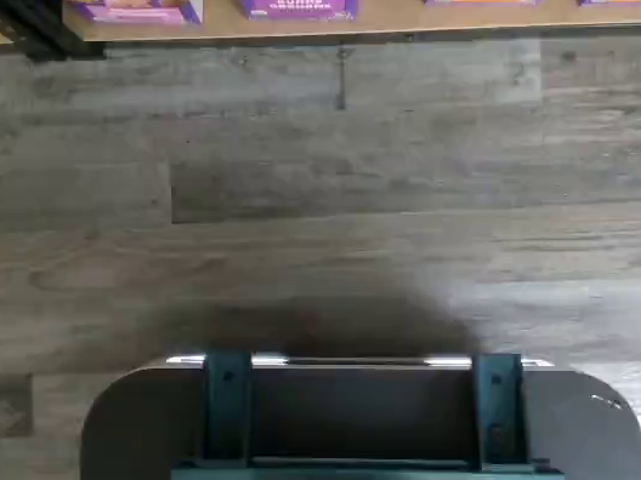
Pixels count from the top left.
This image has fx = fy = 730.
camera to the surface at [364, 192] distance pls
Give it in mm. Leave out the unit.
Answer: 989
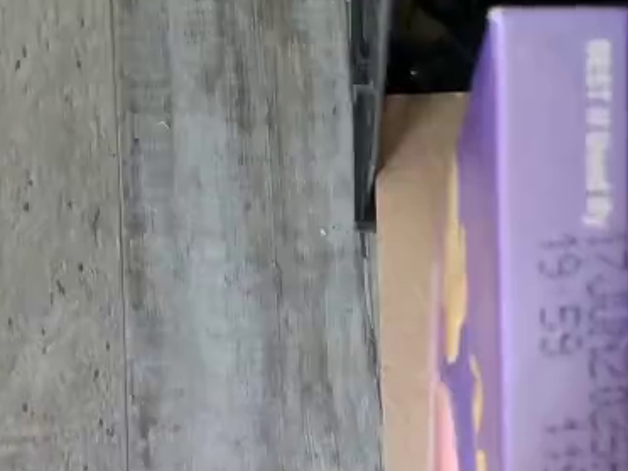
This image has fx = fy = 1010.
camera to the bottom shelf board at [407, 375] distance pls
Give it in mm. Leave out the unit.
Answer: 295
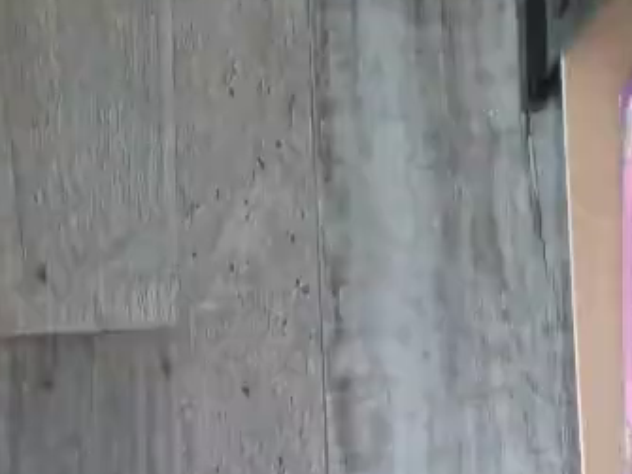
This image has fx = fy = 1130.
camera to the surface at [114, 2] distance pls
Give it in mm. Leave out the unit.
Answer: 468
